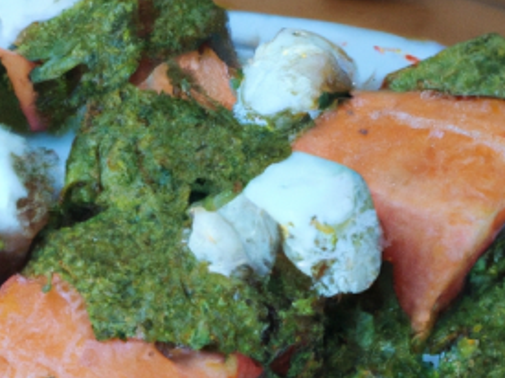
the cooked salmon piece near (445,177) distance to camera (m): 0.283
deeper of the spot at pixel (188,314) and the spot at pixel (26,112): spot at pixel (26,112)
the crumbled cheese piece near (322,221) observed depth (m): 0.256
